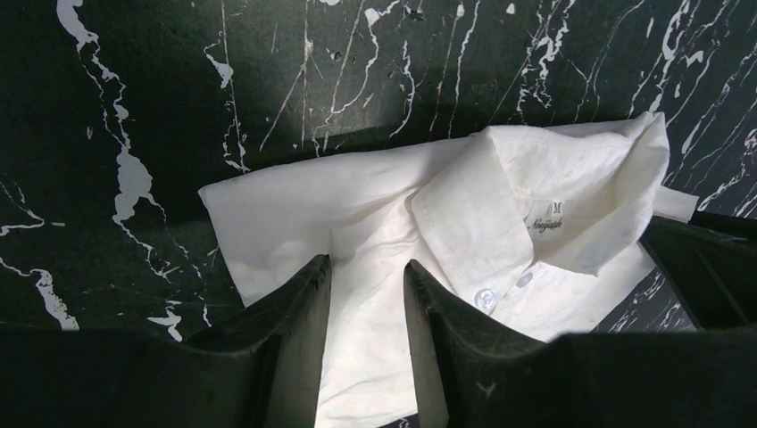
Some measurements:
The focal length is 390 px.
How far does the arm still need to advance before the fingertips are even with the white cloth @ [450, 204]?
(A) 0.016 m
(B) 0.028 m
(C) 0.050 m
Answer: (B) 0.028 m
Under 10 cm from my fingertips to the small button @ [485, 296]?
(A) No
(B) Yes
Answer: (B) Yes
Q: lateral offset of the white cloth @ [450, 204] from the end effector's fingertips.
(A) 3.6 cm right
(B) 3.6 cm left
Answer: (A) 3.6 cm right
